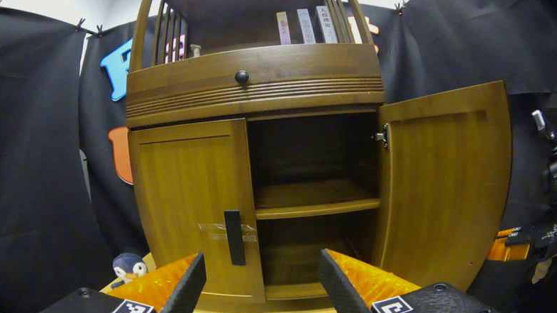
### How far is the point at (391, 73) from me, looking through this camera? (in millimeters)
896

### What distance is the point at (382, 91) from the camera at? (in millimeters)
386

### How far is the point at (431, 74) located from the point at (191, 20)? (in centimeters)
109.2

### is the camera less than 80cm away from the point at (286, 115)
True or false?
True

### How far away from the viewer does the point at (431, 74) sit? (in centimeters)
85.3

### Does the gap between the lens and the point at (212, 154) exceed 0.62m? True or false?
False

